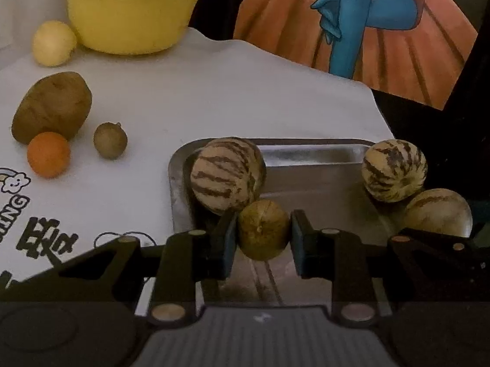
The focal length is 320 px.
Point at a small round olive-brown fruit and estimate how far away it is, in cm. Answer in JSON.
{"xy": [263, 224], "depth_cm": 13.8}
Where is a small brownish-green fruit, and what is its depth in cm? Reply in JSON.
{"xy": [109, 136], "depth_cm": 22.0}
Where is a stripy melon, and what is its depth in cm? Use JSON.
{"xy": [394, 168], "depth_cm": 22.9}
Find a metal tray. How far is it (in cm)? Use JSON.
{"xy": [312, 175], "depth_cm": 26.7}
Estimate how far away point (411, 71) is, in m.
0.75
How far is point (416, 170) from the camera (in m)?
0.23
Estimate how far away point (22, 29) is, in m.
0.31
